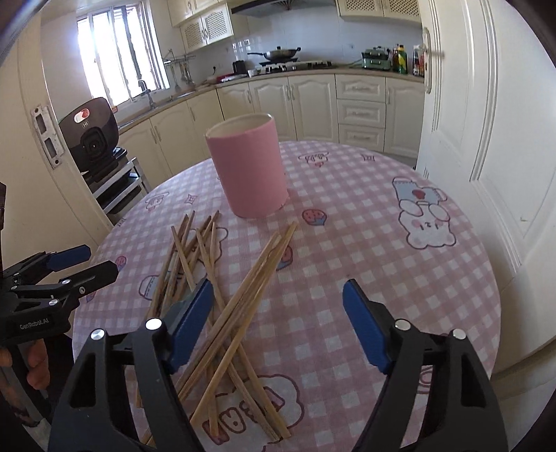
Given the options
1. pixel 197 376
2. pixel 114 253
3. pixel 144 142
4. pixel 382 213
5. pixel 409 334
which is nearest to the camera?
pixel 409 334

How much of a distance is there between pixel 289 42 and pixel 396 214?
233.9 centimetres

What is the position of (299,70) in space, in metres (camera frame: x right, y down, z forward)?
(0.195, -1.358, 1.501)

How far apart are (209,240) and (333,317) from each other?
0.164 meters

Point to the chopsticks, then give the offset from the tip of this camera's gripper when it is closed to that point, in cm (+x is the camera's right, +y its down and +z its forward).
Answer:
[225,313], offset (-4.2, 3.3, 2.9)

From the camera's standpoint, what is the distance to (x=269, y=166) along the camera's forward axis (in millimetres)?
226

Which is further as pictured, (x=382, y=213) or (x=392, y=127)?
(x=392, y=127)

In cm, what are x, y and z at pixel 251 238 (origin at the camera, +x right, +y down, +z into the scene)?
(-2.9, 1.4, 23.8)

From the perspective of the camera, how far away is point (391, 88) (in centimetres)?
118.4

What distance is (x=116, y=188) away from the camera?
735 mm

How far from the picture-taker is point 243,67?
76.61 inches

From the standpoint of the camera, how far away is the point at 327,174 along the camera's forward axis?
0.306 metres

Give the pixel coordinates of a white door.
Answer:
(486, 139)

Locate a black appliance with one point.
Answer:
[92,131]

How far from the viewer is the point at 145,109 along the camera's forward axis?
1.663 meters

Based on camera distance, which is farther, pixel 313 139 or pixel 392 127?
pixel 313 139

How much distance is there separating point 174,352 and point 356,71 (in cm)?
179.6

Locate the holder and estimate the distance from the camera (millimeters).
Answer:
(250,170), 218 millimeters

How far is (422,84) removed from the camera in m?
1.030

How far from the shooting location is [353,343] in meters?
0.138

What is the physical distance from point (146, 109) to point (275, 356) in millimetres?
2432

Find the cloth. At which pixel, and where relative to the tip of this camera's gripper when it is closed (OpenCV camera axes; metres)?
(364, 250), offset (0.085, -0.012, 0.069)
